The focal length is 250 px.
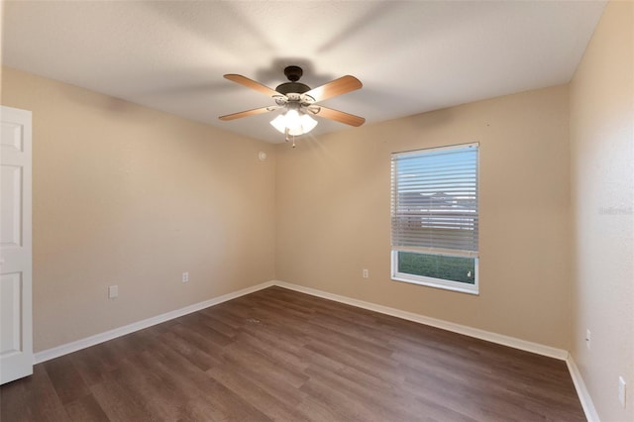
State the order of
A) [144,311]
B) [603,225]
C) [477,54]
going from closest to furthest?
[603,225] < [477,54] < [144,311]

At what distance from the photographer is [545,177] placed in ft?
7.86

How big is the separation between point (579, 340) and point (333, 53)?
9.77ft

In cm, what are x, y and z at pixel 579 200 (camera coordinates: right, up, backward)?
(212, 8, -205)

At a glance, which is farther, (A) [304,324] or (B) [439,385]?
(A) [304,324]

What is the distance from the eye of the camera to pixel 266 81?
2350 millimetres

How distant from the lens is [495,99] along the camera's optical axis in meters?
2.63

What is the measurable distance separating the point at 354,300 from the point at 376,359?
1.33 m

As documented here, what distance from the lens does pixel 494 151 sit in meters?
2.65

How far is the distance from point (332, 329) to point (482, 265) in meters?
1.78

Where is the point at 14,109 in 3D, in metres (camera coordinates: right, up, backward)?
(-2.39, 0.80, -2.00)

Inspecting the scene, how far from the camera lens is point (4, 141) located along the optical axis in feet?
6.48

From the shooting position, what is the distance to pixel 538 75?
7.16 feet

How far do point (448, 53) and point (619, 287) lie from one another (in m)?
1.79

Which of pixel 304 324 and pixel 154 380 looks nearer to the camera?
pixel 154 380

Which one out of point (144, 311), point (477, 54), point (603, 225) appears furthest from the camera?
point (144, 311)

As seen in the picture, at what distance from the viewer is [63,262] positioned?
240 cm

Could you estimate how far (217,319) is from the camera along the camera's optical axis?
3125 mm

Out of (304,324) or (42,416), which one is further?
(304,324)

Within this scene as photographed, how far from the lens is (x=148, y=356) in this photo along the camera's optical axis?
2365 mm

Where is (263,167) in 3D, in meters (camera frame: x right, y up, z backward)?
(-0.94, 0.75, -4.39)

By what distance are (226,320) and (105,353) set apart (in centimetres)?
114

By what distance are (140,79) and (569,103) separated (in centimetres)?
390
